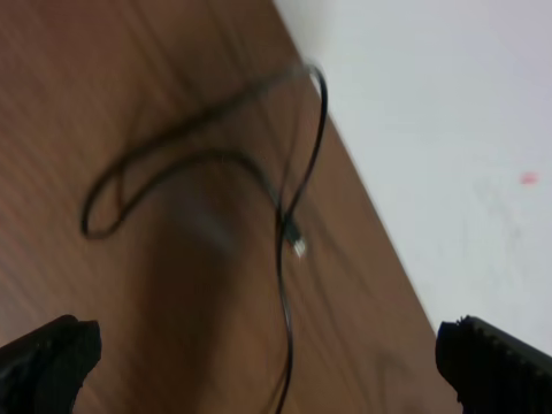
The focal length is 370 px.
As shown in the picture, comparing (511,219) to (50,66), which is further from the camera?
(511,219)

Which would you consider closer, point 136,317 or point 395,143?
point 136,317

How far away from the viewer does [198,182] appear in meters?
0.316

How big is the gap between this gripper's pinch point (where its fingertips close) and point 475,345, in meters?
0.049

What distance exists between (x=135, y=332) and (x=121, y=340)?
1.1 cm

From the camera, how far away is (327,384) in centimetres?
38.9

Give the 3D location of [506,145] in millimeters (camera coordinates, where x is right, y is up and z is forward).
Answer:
(189, 50, 306)

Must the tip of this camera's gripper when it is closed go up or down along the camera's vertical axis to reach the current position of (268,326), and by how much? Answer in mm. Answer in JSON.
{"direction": "down", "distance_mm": 78}

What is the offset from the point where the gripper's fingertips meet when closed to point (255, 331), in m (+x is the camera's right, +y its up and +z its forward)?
(-0.016, -0.081, 0.247)

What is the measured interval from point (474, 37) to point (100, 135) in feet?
0.940

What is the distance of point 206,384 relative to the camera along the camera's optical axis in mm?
312

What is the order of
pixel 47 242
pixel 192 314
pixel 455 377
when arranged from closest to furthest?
pixel 455 377, pixel 47 242, pixel 192 314

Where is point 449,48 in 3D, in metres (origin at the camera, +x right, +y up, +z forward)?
(0.136, 0.124, 0.294)

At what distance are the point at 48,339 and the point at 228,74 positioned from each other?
0.991ft

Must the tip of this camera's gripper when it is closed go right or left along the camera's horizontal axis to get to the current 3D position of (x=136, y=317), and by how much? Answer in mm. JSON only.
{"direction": "left", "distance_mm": 104}

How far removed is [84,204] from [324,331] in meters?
0.262

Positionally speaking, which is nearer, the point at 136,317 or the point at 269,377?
the point at 136,317

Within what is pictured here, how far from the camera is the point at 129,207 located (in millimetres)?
282

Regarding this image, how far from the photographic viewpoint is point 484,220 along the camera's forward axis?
1.179 feet

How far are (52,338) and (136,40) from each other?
275 mm

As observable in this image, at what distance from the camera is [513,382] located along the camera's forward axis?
0.235 ft

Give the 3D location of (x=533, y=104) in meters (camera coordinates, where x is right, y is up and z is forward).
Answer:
(0.190, 0.076, 0.276)

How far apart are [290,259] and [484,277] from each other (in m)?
0.212

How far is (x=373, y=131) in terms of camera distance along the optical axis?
38.8 centimetres

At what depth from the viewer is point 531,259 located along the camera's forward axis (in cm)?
35.0

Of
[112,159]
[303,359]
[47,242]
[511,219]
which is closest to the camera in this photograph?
[47,242]

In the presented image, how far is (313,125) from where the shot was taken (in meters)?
0.396
